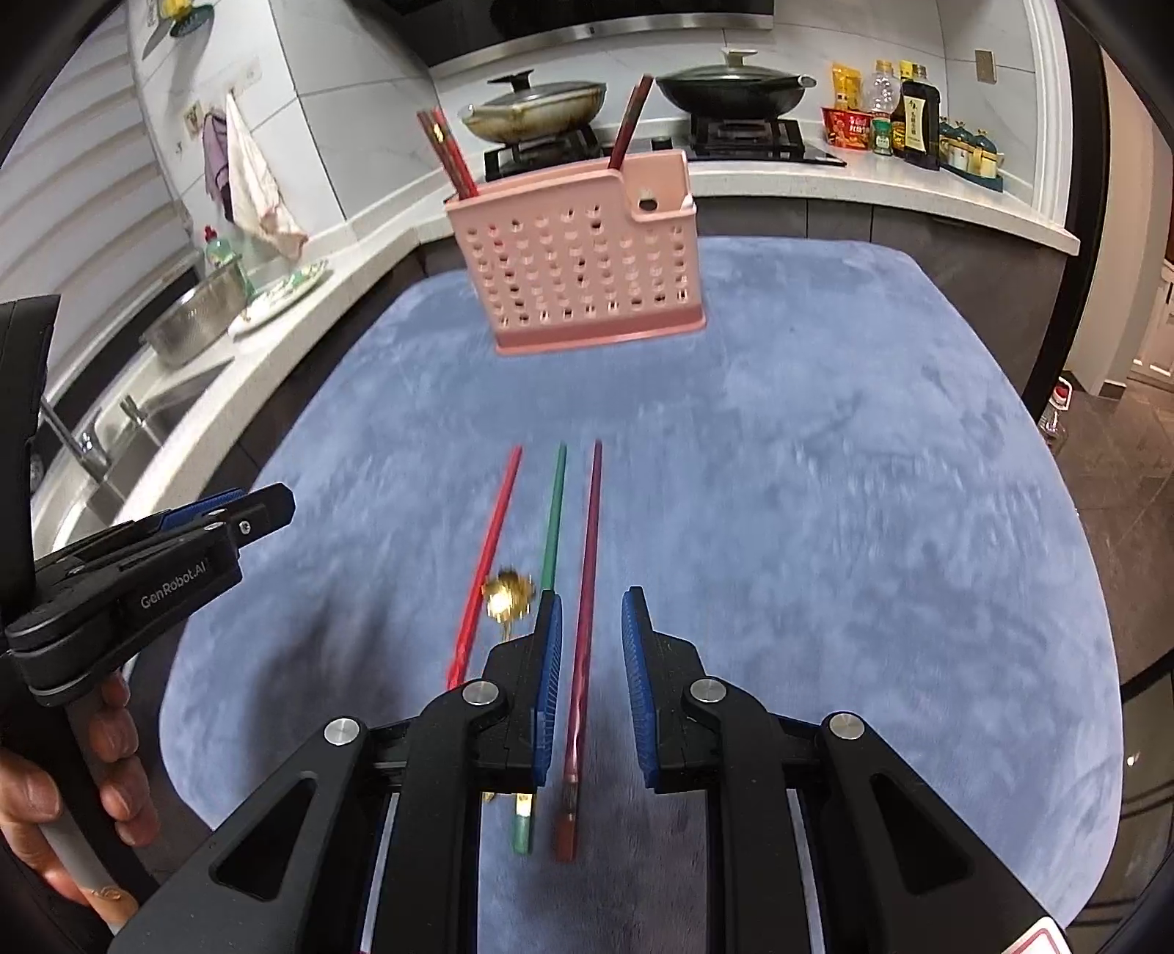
Is the gold spoon bowl at 508,593 too wide for the robot's fingers, which open to 5 cm?
[A] Yes
[B] No
Answer: [B] No
The gold spoon bowl at 508,593 stays where it is. Does the pink basket at 587,257 need to move up or down in the image to get there?
[A] up
[B] down
Answer: [B] down
So if the maroon chopstick at 587,586 were to go to where the green chopstick at 554,514 is, what's that move in the camera's left/right, up/down and forward/back?
[A] 2.0 cm to the left, then 3.6 cm up, then 3.3 cm forward
[B] 2.0 cm to the left, then 3.6 cm down, then 3.3 cm forward
Answer: [A] 2.0 cm to the left, then 3.6 cm up, then 3.3 cm forward
So if the red chopstick at 489,558 were to go to where the green chopstick at 554,514 is, what's that move in the camera's left/right, up/down and forward/back?
[A] 3.7 cm to the left, then 2.4 cm up, then 1.2 cm forward
[B] 3.7 cm to the left, then 2.4 cm down, then 1.2 cm forward
[C] 3.7 cm to the right, then 2.4 cm up, then 1.2 cm forward
[D] 3.7 cm to the right, then 2.4 cm down, then 1.2 cm forward
Answer: [C] 3.7 cm to the right, then 2.4 cm up, then 1.2 cm forward
